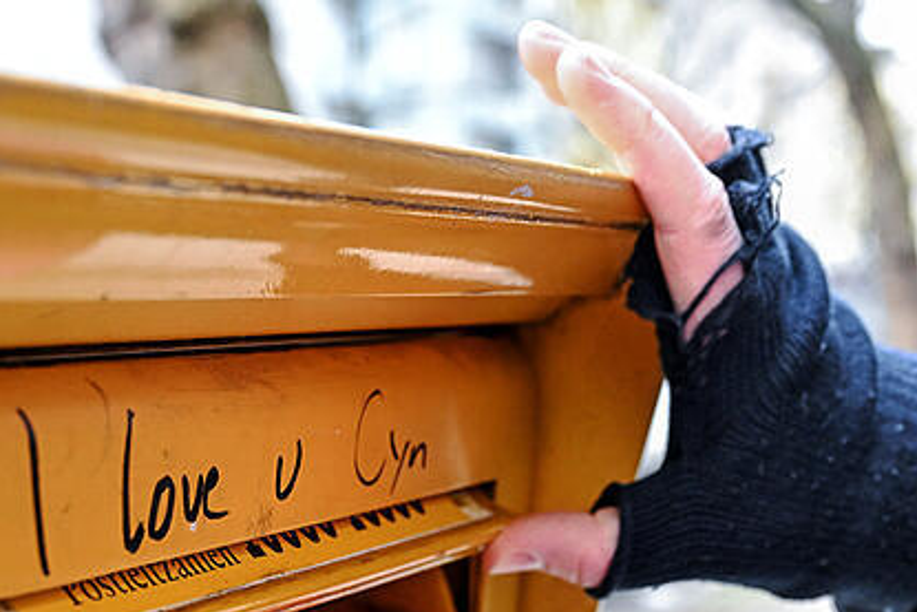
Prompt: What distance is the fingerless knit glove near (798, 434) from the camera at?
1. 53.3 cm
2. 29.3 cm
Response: 1

